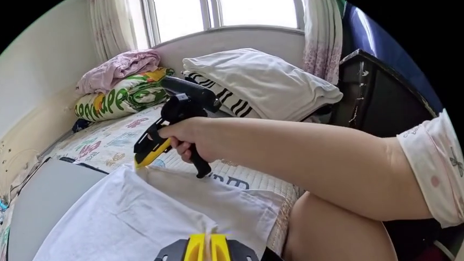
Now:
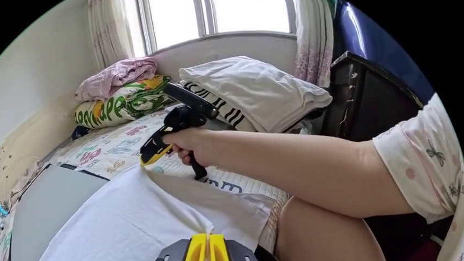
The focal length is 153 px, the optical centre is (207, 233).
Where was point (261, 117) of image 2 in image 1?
[270, 109]
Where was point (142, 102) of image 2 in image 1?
[144, 94]
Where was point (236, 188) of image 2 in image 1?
[243, 184]
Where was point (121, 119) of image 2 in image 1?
[122, 112]
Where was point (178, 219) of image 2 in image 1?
[178, 218]
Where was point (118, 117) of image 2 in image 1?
[119, 110]
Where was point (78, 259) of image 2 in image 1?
[72, 259]
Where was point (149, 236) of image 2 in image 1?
[145, 237]
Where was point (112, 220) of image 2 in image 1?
[107, 217]
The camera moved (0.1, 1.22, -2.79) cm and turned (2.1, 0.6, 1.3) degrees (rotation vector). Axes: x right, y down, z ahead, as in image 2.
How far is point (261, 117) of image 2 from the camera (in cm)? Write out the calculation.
Match in image 1: (270, 109)
Lens distortion: too large to triangulate
Estimated depth ~ 38.2 cm
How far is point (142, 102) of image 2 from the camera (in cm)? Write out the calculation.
Match in image 1: (144, 94)
Lens distortion: too large to triangulate
Estimated depth ~ 112.8 cm
